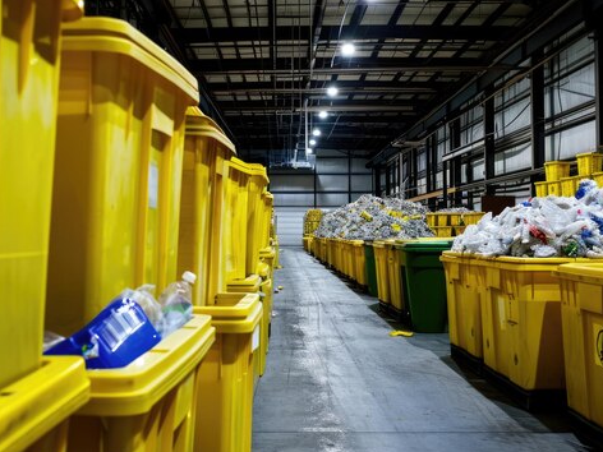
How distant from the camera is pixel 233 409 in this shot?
1594mm

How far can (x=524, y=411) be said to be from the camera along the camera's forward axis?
10.7 ft

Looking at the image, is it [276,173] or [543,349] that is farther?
[276,173]

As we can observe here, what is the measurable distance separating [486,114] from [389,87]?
9.05ft

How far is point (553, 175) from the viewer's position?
27.7 feet

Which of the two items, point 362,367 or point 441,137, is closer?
point 362,367

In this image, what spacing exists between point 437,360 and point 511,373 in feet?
3.71

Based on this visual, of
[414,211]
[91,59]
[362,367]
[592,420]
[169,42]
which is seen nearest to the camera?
[91,59]

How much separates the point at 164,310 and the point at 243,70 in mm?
10207

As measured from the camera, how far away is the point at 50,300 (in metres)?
1.08

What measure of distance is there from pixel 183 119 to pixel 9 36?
0.82 metres

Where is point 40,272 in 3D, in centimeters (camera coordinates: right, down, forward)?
(-44, 8, 79)

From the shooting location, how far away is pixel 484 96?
12.4m

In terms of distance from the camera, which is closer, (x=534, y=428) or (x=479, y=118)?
(x=534, y=428)

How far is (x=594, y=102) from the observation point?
27.3 feet

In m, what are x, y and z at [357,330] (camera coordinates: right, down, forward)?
(0.67, 1.27, 5.93)

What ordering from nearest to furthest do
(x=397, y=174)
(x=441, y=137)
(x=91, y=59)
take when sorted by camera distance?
(x=91, y=59) → (x=441, y=137) → (x=397, y=174)

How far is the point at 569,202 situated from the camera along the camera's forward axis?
12.3 feet

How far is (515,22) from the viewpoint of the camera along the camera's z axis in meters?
10.5

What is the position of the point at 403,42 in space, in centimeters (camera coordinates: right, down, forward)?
(233, -424, 1125)

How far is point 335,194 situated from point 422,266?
20.1 metres

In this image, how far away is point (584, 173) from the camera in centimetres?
745

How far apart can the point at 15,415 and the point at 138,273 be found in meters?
0.64
